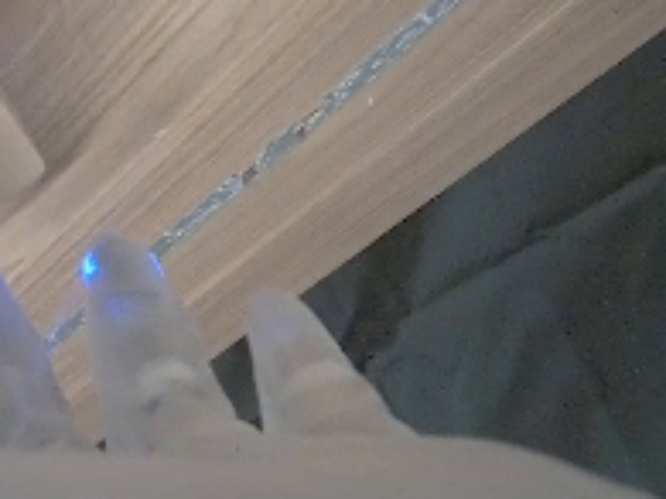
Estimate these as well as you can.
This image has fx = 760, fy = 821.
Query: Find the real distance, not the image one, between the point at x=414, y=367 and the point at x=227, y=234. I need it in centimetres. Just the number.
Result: 24.2
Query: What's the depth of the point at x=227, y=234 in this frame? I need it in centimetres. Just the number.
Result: 35.4
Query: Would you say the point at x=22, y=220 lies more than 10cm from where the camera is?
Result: Yes
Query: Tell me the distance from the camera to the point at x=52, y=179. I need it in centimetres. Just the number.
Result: 21.3
